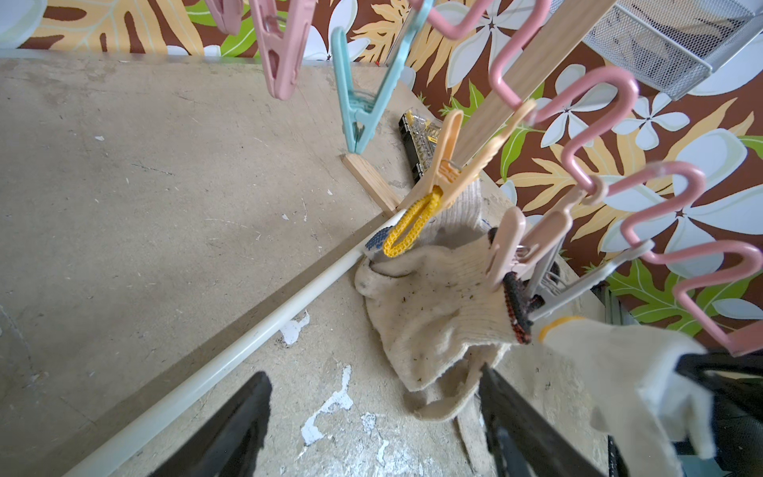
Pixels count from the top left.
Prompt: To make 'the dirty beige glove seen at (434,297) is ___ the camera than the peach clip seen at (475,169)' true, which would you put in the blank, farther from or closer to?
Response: farther from

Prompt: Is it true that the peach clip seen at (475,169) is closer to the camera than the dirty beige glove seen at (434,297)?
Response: yes

